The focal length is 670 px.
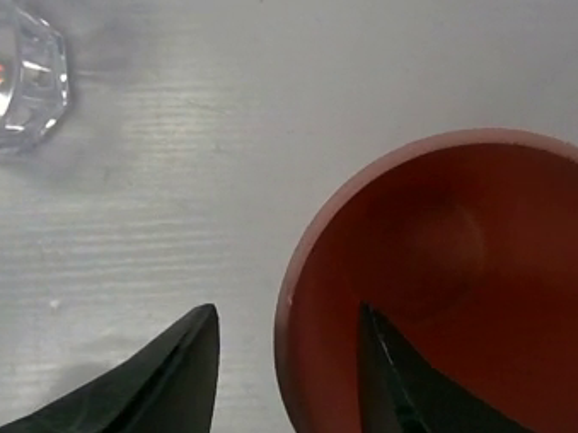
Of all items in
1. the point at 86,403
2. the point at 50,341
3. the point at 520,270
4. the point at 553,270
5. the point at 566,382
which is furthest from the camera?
the point at 50,341

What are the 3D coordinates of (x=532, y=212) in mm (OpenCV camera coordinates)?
(72, -1, 195)

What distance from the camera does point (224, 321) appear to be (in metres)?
0.27

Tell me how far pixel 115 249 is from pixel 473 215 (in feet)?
0.46

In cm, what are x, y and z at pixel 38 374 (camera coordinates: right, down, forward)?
(-10.4, 6.6, 27.8)

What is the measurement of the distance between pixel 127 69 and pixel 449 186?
0.433 feet

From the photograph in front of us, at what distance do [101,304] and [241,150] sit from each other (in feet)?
0.28

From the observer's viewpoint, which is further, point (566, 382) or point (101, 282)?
point (101, 282)

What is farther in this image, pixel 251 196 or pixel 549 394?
pixel 251 196

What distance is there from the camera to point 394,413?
0.09m

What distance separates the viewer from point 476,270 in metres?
0.26

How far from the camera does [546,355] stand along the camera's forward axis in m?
0.19

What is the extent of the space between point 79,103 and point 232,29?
0.07 meters

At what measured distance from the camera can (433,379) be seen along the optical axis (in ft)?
0.33

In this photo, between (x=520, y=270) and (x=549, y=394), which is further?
(x=520, y=270)

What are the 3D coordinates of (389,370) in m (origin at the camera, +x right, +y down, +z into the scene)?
(0.016, 0.024, 0.103)

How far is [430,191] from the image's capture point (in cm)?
25.0

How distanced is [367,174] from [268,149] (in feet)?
0.43

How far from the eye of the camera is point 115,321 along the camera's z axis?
274mm

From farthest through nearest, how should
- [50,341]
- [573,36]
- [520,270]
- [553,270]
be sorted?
[50,341] > [573,36] > [520,270] > [553,270]

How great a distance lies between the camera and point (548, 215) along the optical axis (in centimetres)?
18.3

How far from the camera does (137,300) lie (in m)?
0.27

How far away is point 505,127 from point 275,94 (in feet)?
0.30
